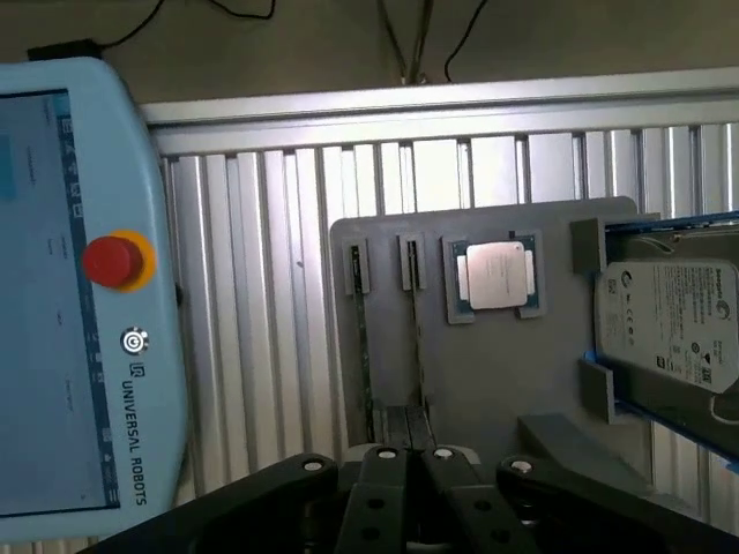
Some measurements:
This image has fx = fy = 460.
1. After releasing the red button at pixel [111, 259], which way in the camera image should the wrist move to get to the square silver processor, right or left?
right
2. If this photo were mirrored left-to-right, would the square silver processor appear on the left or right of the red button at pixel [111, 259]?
left
